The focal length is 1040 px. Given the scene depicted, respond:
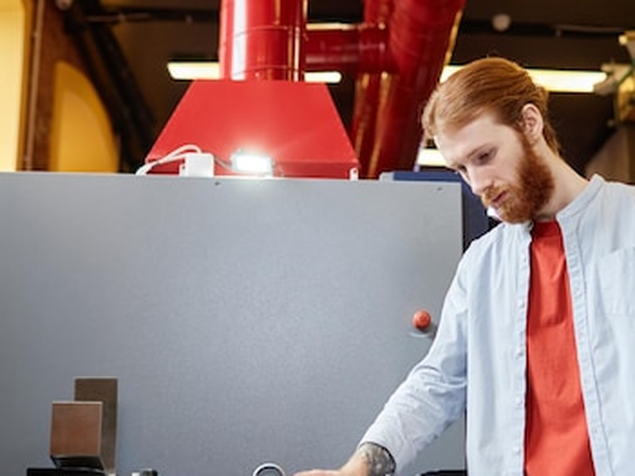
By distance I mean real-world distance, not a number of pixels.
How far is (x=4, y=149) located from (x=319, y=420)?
3759mm

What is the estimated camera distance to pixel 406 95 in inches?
185

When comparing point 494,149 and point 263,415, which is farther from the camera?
point 263,415

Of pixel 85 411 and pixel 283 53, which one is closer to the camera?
pixel 85 411

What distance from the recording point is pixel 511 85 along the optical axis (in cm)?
144

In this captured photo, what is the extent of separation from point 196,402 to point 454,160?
0.64m

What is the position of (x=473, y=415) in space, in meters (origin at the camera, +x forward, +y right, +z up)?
(1.41, 0.21, -0.24)

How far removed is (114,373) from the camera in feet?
5.85

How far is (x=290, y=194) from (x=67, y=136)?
5.18 metres

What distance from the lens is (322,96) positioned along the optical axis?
2.31 m

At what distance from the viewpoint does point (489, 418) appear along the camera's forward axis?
1.39 meters

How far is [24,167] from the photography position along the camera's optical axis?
5285 mm

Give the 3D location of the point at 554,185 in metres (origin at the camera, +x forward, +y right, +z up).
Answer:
(1.44, 0.33, 0.07)

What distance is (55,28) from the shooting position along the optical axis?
6.09 metres

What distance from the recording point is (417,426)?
1468 mm

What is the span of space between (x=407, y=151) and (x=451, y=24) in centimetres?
110

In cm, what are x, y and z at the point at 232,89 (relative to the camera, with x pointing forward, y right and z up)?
(234, -19, 33)

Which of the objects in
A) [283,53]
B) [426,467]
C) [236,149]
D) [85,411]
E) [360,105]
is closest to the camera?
[85,411]

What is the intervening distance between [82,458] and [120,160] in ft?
23.4

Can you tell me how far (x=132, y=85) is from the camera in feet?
24.3

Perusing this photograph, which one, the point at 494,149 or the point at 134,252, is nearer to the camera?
the point at 494,149

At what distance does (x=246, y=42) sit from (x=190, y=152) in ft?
2.74

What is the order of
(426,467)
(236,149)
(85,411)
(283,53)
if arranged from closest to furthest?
(85,411)
(426,467)
(236,149)
(283,53)
